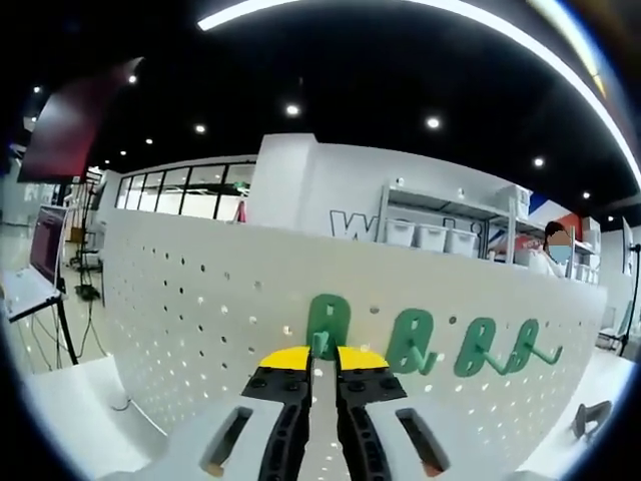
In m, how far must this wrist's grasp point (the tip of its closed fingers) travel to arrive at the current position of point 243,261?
0.081

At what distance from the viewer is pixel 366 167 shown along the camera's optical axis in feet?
8.391

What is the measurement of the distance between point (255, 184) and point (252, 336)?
8.811ft

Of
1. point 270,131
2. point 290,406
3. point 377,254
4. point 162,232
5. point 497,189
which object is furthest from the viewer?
point 270,131

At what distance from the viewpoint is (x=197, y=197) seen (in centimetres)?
362.1

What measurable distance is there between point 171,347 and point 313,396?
14.8 cm

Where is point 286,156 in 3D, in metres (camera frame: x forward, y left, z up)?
(2.481, 0.467, 1.153)

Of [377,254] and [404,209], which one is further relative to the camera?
[404,209]

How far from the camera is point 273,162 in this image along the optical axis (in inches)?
98.79

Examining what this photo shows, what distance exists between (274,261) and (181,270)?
9.2 centimetres

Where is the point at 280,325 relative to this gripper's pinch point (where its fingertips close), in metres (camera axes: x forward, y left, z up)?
(0.002, 0.039, 0.005)

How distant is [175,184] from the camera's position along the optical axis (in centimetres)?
380.8

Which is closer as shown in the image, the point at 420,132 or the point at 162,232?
the point at 162,232

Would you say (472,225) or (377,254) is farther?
(472,225)

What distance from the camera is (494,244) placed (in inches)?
83.35

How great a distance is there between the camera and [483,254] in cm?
218.1

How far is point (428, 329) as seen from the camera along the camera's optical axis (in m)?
0.111

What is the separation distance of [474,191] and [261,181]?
9.334ft

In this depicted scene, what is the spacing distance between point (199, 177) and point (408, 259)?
461.6 cm

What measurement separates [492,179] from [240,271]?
3400 mm

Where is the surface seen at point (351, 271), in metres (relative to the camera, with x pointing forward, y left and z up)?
(0.122, -0.016, -0.013)

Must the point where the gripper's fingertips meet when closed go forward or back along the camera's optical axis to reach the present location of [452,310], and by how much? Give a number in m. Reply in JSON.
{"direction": "back", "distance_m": 0.019}

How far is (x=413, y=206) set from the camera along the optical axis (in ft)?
7.641

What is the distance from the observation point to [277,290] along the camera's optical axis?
0.131 metres

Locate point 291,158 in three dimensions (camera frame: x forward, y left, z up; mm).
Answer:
(2465, 399, 1114)

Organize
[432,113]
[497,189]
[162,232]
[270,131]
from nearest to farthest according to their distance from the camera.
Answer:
[162,232], [432,113], [497,189], [270,131]

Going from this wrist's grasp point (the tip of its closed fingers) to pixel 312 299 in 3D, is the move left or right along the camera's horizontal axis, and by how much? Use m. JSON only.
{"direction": "left", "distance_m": 0.018}
